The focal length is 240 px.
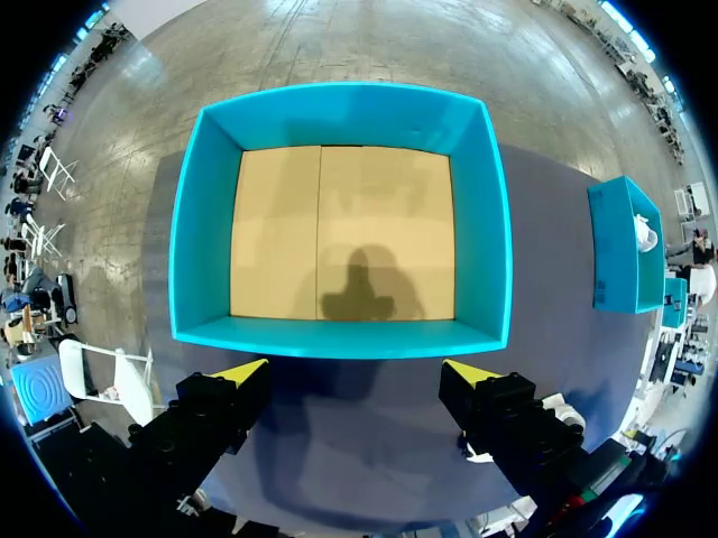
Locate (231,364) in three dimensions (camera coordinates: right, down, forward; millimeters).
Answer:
(-213, 154, 344)

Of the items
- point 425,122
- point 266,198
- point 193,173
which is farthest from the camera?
point 266,198

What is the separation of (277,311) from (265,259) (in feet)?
0.27

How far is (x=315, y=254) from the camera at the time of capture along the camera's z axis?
344mm

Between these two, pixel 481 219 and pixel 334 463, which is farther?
pixel 334 463

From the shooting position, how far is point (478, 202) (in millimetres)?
265

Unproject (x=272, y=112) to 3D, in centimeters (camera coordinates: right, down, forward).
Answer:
(-11.4, -21.9, 25.1)

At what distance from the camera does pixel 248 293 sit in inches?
13.49

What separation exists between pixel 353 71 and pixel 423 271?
41.9 centimetres

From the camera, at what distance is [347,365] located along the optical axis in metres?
0.35

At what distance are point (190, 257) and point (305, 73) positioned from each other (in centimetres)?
41.7

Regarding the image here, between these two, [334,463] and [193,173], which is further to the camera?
[334,463]

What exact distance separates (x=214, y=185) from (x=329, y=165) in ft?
0.58

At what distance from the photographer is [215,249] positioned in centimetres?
30.1

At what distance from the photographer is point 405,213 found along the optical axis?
0.34 m

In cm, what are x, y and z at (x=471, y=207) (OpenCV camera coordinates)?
(15.5, -9.0, 28.6)

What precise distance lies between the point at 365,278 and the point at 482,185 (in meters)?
0.21

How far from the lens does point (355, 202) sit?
34.4cm

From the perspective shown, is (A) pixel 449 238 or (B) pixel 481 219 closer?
(B) pixel 481 219

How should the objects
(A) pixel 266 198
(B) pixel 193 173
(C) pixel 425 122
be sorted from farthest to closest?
(A) pixel 266 198
(C) pixel 425 122
(B) pixel 193 173

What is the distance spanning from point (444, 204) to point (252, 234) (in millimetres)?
305

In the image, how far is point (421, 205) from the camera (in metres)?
0.34

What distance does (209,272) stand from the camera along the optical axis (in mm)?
286
